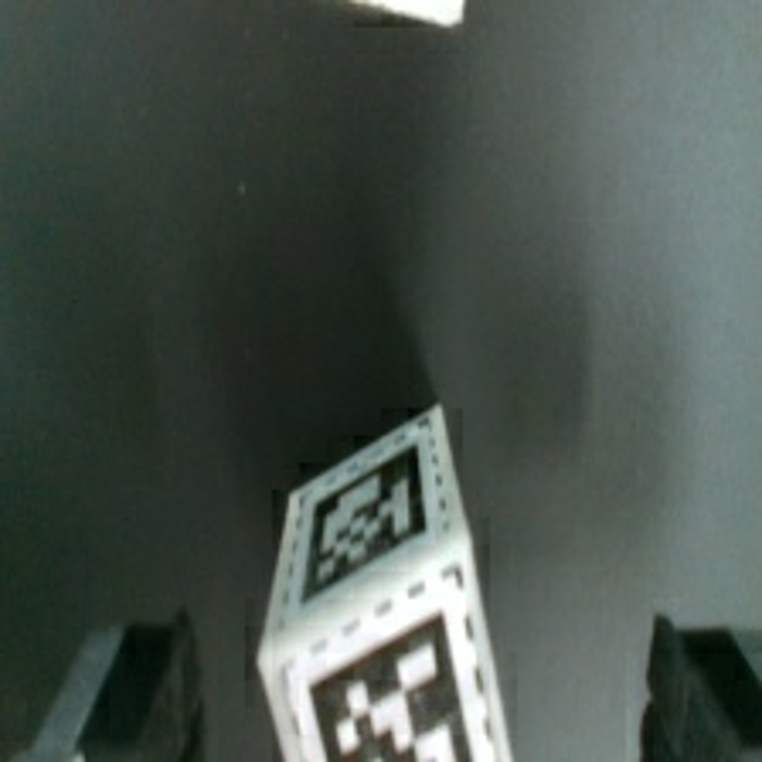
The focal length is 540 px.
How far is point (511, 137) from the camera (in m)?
0.092
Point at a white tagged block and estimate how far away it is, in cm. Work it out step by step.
Pixel: (375, 648)
Opposite edges: (265, 624), (479, 583)
Size in the image = √((479 − 265)² + (624 − 583)²) = 218 px
Physical size ≈ 3.1 cm
Distance = focal length × physical size ÷ size in the image = 540 × 3.1 ÷ 218 = 7.7 cm
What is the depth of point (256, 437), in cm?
10.0
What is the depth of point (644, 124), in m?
0.093
